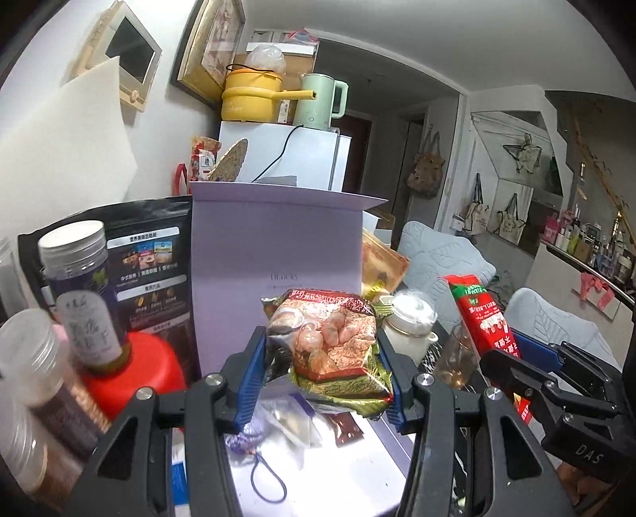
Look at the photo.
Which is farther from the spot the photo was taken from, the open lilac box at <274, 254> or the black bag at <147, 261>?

open lilac box

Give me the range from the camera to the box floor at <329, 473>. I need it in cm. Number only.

22.3

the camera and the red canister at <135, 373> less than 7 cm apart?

No

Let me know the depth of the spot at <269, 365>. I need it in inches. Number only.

4.1

